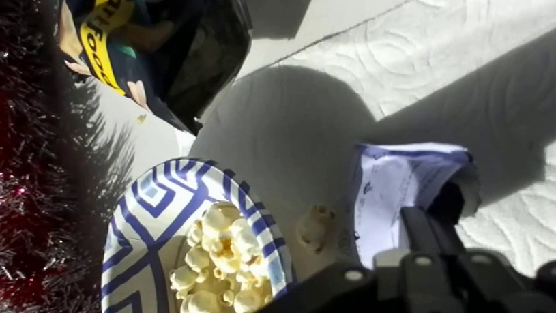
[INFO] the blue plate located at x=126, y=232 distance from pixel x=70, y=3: 0.139 m
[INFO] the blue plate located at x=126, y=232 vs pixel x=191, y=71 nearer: pixel x=191, y=71
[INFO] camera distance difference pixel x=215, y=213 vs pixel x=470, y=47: 0.079 m
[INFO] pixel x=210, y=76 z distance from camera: 0.263 m
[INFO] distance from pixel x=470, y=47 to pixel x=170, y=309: 0.227 m
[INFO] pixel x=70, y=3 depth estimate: 0.315 m
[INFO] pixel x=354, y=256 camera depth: 0.236 m
